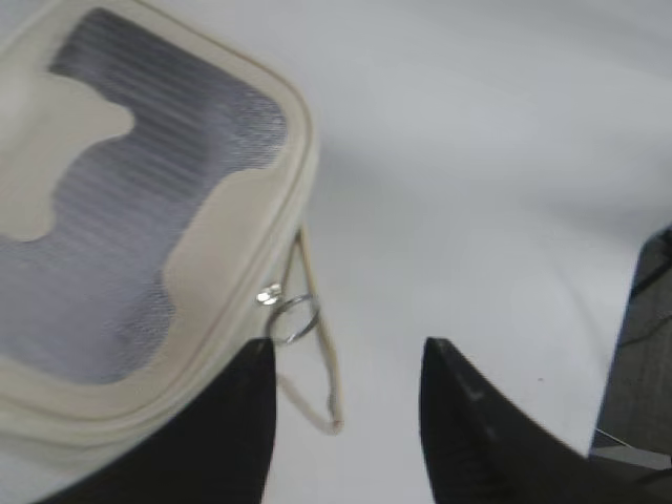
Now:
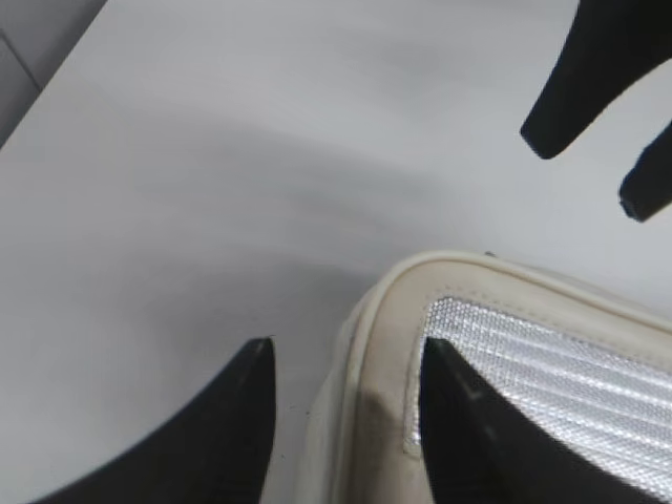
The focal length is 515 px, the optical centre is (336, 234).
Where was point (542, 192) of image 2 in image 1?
[378, 111]
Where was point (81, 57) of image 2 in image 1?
out of view
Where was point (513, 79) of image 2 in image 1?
[396, 32]
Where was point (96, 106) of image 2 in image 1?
out of view
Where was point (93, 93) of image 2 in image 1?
out of view
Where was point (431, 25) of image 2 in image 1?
out of view
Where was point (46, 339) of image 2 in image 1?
out of view
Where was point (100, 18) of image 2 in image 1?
out of view
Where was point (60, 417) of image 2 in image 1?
out of view
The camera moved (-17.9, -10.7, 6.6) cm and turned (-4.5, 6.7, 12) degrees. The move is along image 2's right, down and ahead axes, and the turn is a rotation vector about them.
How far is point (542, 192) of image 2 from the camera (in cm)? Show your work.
Match in image 1: (378, 111)
Lens distortion: small
Without the rotation = (378, 111) rotated by (4.5, -6.7, -12) degrees = (287, 68)
Disparity in x = 287 - 542 = -255 px
Pixels from centre = 287 - 336 = -49 px
Depth = (focal length * move right - pixels from centre * move ahead) / disparity = (515 * (-17.9) - (-49) * 6.6) / (-255) = (-9218.5 - (-323.4)) / (-255) = -8895.1 / (-255) = 34.9 cm
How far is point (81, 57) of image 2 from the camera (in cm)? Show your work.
Match in image 1: out of view, so can't triangulate
Depth: about 39.1 cm
